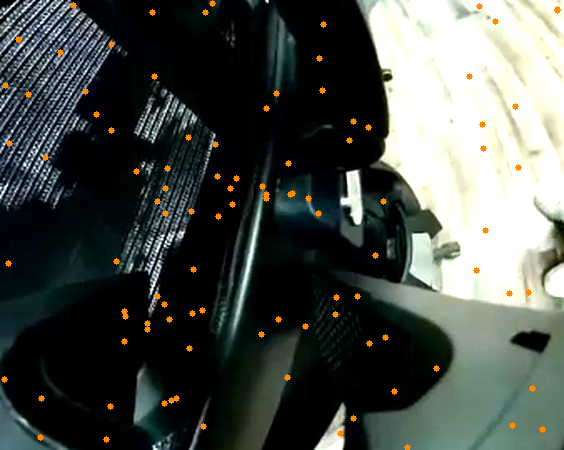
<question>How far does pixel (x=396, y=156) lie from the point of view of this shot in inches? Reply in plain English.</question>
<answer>The z-distance from the camera to pixel (x=396, y=156) is 43.9 inches.</answer>
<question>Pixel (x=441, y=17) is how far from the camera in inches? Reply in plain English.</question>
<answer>The estimated depth of pixel (x=441, y=17) from the camera is 39.7 inches.</answer>
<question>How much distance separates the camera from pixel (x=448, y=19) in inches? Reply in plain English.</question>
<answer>Measured from the camera, pixel (x=448, y=19) is 38.7 inches away.</answer>
